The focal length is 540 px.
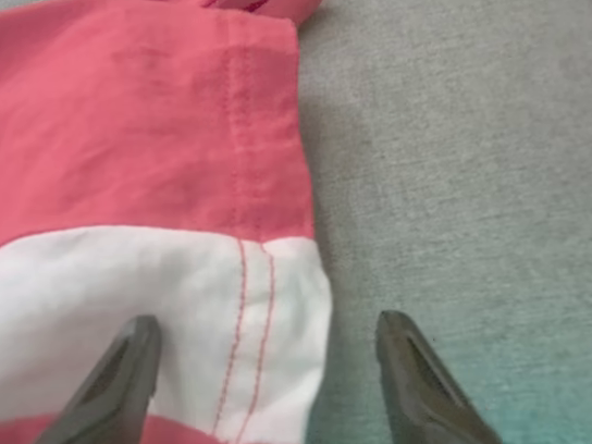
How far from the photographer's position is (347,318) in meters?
0.119

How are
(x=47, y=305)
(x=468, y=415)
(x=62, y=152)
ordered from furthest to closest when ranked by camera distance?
(x=62, y=152) → (x=47, y=305) → (x=468, y=415)

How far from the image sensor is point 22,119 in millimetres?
135

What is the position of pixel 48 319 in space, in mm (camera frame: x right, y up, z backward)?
(-47, -18, -98)

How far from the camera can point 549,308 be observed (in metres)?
0.110

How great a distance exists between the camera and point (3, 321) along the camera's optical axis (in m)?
0.097

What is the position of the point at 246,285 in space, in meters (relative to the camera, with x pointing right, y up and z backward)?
(-0.010, -0.012, -0.104)

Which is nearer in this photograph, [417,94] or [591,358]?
[591,358]

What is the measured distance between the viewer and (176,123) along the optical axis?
0.128m

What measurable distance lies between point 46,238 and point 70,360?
2.5cm

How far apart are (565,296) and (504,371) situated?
2.1 cm

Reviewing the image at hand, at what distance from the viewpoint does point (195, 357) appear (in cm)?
10.0

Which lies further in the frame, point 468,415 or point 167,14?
point 167,14

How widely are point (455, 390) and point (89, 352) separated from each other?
6.7 centimetres

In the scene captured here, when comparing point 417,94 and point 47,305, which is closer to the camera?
point 47,305

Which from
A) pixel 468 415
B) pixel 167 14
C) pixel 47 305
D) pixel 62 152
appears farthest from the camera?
pixel 167 14

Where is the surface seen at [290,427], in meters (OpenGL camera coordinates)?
(-0.001, -0.037, -0.094)

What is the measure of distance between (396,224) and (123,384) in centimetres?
7.6

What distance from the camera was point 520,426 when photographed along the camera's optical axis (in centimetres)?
9.7

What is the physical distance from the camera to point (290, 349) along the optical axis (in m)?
0.100

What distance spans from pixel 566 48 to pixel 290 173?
0.092 m

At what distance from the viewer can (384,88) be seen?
16.9 cm
